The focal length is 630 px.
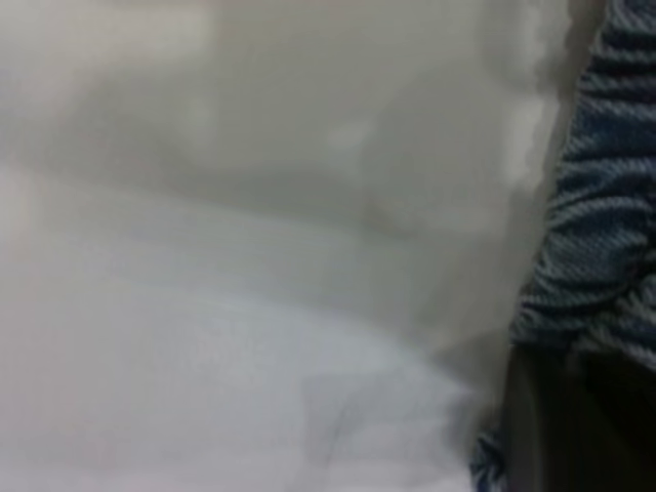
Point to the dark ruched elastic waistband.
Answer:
(605, 205)

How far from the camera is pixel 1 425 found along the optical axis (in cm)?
12.7
